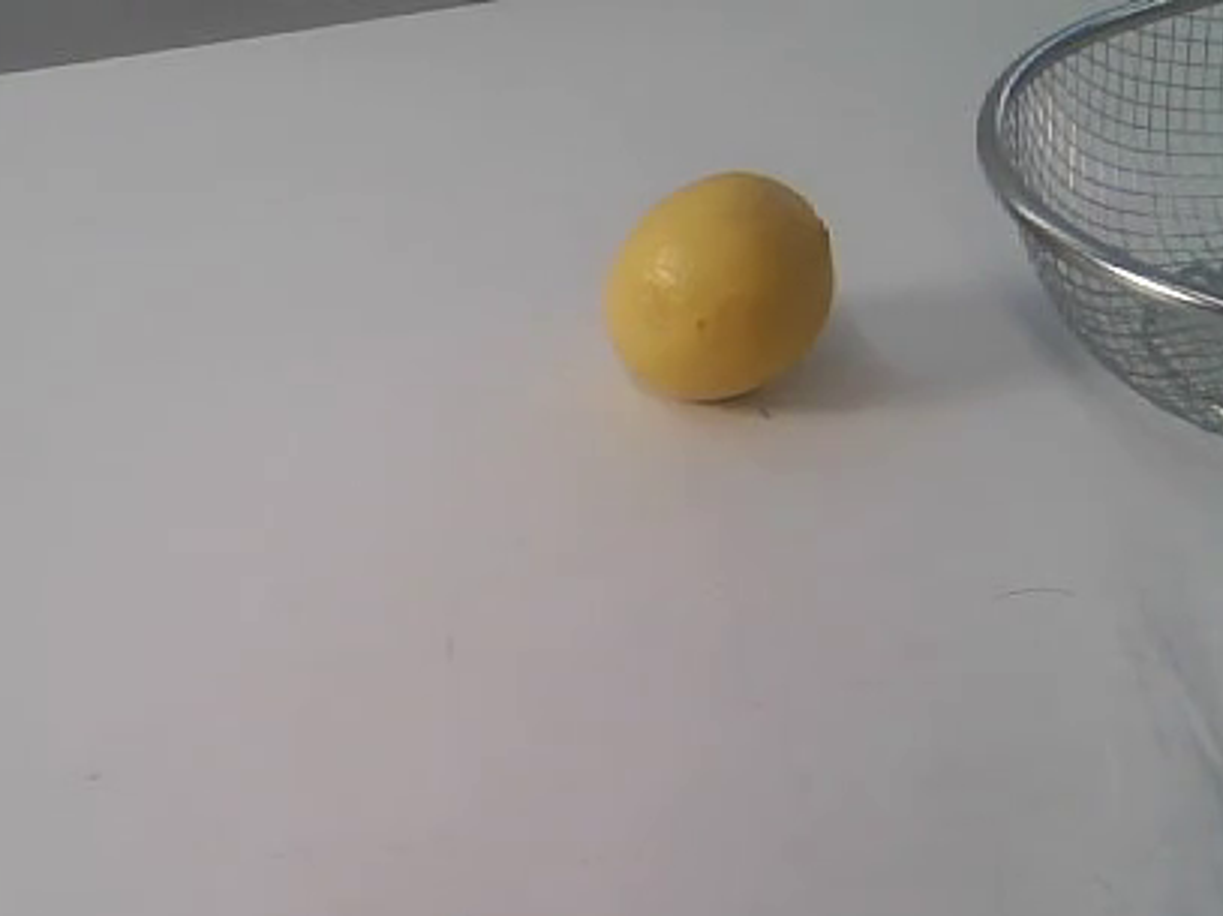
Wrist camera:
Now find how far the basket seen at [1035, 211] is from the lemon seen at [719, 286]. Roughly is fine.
roughly 3 in
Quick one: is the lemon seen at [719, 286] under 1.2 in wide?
nope
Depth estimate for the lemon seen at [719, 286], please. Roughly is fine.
roughly 15 in
